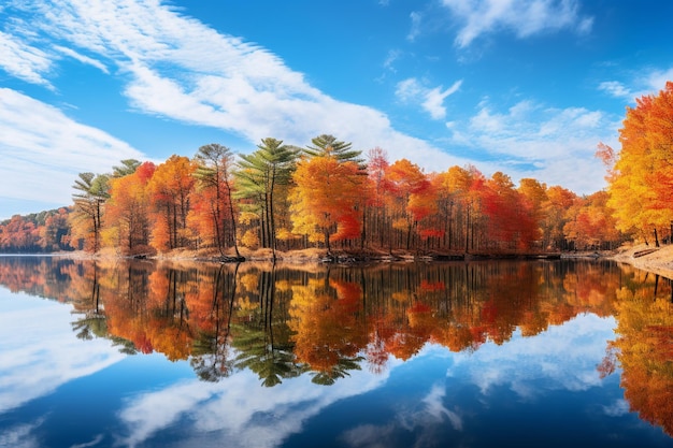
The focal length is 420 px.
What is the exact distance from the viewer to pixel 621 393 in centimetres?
656

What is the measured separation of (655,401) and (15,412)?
30.8 feet

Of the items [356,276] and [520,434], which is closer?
[520,434]

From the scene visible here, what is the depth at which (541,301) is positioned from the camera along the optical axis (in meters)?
16.3

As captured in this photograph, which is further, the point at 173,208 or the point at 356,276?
the point at 173,208

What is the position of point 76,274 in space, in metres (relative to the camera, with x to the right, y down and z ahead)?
(-20.65, 4.02, 33.38)

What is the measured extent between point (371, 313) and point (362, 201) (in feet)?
126

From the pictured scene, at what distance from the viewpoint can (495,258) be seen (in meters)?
59.7

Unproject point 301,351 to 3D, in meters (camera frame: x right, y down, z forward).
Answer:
(-0.73, 2.68, 8.80)

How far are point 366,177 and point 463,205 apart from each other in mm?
17474

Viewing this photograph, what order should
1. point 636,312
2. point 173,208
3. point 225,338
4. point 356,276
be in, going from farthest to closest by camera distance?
point 173,208
point 356,276
point 636,312
point 225,338

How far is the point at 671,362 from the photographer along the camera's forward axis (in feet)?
25.5

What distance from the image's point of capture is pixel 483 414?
19.2ft

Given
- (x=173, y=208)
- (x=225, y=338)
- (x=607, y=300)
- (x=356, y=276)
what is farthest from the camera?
(x=173, y=208)

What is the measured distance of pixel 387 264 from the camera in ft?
137

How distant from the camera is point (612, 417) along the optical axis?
5.74m

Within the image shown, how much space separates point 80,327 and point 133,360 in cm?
466

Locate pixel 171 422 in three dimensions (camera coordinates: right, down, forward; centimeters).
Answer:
(-225, 272, 573)

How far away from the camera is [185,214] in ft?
202

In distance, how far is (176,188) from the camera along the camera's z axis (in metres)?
58.1

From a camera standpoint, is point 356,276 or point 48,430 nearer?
point 48,430

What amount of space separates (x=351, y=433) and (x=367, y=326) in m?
6.02

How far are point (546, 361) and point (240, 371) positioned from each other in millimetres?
6046
